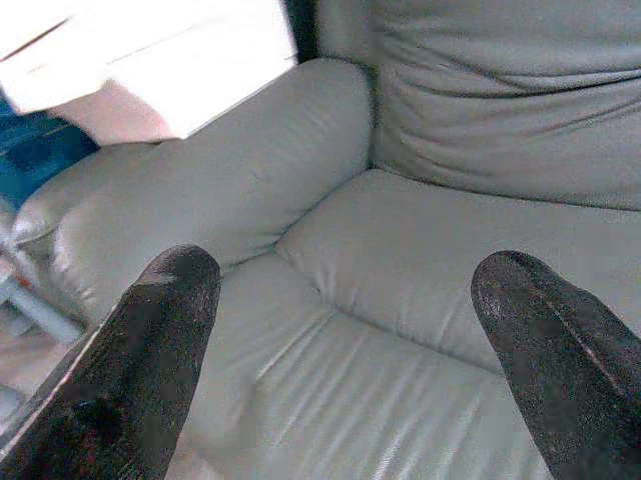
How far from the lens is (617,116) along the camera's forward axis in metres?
0.499

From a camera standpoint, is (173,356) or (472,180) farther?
(472,180)

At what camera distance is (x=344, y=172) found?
0.724 meters

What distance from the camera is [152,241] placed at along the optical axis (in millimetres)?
523

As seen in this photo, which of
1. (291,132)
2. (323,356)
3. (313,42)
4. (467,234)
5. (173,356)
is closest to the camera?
(173,356)

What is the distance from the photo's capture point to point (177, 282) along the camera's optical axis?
8.0 cm

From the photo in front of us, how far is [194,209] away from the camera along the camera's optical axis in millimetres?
557

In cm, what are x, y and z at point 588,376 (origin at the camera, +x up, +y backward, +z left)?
(-2.2, -6.3, -4.0)

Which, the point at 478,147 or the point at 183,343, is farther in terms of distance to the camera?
the point at 478,147

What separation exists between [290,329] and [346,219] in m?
0.214

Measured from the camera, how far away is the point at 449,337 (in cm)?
44.9

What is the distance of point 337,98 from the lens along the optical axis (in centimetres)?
71.9

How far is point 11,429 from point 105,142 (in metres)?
0.888

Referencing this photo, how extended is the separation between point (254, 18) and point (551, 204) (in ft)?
1.872

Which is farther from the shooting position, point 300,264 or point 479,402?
point 300,264

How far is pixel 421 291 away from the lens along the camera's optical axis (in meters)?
0.496

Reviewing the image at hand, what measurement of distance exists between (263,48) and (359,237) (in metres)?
0.407

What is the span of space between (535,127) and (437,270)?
236mm

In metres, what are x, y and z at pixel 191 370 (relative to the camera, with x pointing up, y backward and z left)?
(-0.028, -0.084, 0.028)

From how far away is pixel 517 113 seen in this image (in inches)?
21.63

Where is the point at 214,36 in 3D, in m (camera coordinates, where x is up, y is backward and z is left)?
(0.321, -0.649, 0.178)

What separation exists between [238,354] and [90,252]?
9.38 inches

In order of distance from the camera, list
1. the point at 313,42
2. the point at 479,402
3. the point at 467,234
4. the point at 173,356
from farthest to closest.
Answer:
the point at 313,42, the point at 467,234, the point at 479,402, the point at 173,356
